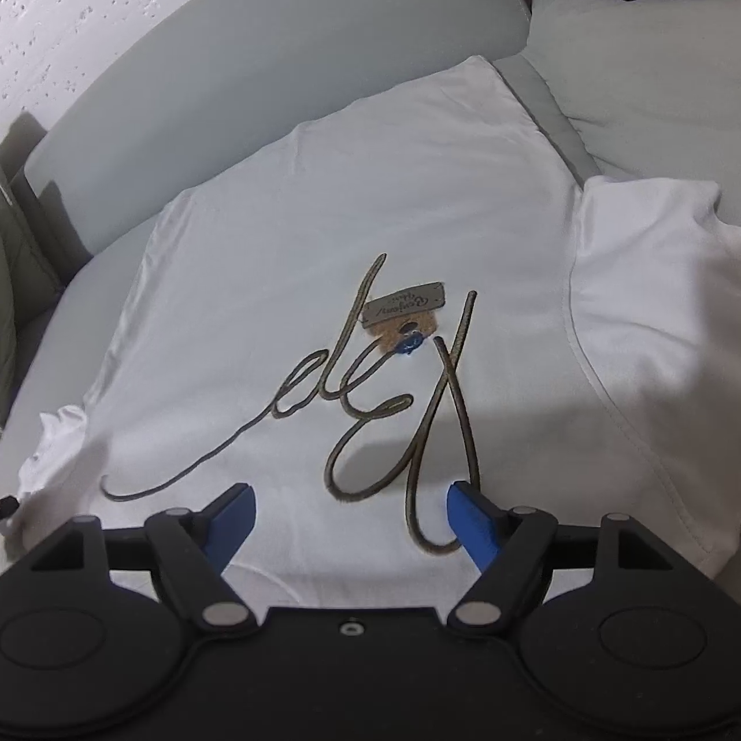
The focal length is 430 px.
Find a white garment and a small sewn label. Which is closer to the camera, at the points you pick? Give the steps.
White garment: pixel (436, 170), depth ≈ 28.4 cm
Small sewn label: pixel (420, 298), depth ≈ 22.4 cm
Depths: 22.4 < 28.4
Closer to the camera: small sewn label
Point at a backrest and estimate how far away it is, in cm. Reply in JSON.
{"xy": [237, 66], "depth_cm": 41.7}
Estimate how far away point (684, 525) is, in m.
0.109
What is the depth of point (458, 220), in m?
0.247
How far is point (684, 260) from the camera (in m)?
0.138
